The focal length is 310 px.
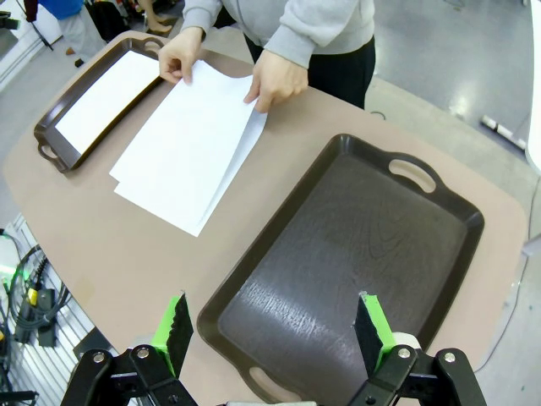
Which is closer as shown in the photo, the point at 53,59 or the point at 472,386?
the point at 472,386

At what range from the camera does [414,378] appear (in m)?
0.081

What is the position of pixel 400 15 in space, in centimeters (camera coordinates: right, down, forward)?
(104.3, -161.2, 198.8)

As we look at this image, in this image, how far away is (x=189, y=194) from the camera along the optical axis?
507 millimetres

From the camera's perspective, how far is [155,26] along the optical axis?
2.055 meters

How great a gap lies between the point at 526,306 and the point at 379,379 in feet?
5.373

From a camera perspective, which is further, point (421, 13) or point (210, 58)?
point (421, 13)

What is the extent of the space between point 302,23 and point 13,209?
2.205m

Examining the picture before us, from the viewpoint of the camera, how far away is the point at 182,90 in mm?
612

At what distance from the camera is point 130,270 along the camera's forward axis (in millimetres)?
467

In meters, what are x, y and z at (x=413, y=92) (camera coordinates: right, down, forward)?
(0.863, -0.733, 1.641)

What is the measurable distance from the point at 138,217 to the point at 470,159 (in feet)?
5.411

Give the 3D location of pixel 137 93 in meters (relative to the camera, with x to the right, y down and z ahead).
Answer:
(-0.316, -0.276, 0.626)

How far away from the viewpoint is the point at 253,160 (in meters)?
0.518

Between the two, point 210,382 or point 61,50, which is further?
point 61,50

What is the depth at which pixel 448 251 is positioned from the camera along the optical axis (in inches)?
16.19

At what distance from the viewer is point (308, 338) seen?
39.2 centimetres

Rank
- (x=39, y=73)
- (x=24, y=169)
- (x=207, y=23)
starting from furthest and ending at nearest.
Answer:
(x=39, y=73)
(x=24, y=169)
(x=207, y=23)

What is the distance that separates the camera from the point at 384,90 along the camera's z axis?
1.667 metres

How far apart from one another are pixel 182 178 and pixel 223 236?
0.139 m

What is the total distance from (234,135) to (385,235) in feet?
1.035

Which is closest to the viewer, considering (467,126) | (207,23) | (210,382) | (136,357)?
(136,357)

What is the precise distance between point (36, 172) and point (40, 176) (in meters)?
0.027
